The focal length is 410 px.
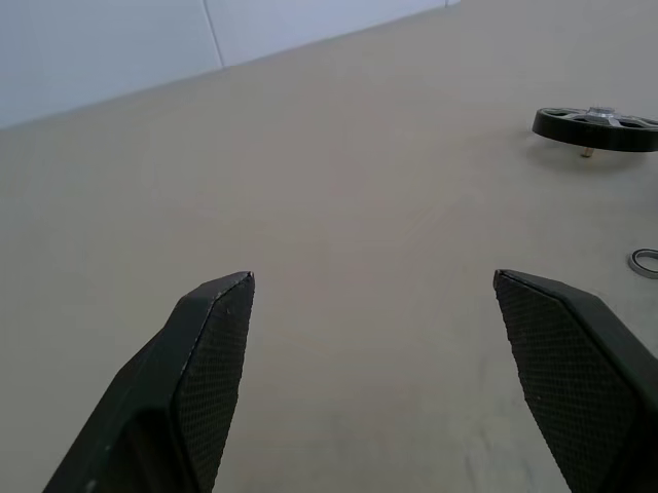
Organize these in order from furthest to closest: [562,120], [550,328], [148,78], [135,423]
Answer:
[148,78]
[562,120]
[550,328]
[135,423]

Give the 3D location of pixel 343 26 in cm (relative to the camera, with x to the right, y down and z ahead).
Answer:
(3.3, -34.2, 62.3)

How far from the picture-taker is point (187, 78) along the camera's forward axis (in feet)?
1.855

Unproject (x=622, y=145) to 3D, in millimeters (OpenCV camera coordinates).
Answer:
(183, -62, 242)

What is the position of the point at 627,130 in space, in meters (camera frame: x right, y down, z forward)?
(0.183, -0.069, 0.238)

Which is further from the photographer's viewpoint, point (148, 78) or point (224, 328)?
point (148, 78)

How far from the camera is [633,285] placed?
0.621ft

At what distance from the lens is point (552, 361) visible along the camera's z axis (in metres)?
0.076

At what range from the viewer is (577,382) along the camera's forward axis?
0.068 metres

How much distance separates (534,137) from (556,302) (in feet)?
0.887

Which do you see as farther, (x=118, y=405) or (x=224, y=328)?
(x=224, y=328)

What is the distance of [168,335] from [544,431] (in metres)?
0.075

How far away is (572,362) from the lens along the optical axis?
2.74 inches

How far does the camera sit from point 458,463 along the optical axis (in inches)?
4.93

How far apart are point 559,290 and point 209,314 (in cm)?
6.7

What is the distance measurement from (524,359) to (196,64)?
23.64 inches

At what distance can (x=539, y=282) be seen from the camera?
8.5 cm

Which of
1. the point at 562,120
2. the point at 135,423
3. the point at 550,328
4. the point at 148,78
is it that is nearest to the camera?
the point at 135,423

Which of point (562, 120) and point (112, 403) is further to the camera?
point (562, 120)

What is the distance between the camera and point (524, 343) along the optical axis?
0.088 m

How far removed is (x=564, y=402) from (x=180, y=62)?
2.014 feet

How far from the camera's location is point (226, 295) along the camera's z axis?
0.082 m

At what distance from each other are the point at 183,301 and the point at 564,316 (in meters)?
0.070
